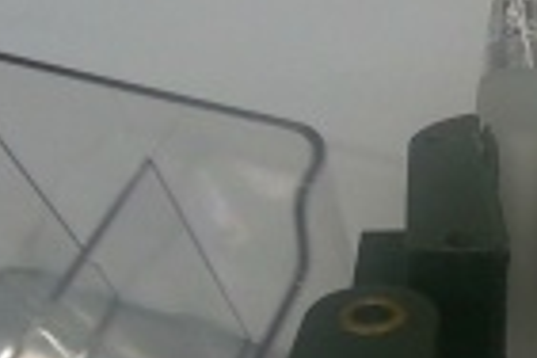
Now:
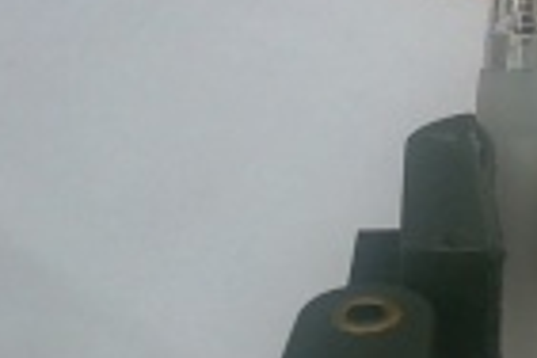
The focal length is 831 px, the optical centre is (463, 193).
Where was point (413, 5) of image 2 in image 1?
out of view
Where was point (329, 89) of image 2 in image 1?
out of view
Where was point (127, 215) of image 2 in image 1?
out of view
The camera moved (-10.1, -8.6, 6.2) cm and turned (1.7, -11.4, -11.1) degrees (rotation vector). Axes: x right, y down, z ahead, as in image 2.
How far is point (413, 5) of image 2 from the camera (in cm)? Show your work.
In image 1: out of view, so can't triangulate
Depth by eye ≈ 34.7 cm
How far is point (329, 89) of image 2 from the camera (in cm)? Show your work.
In image 1: out of view, so can't triangulate
Depth by eye ≈ 31.9 cm
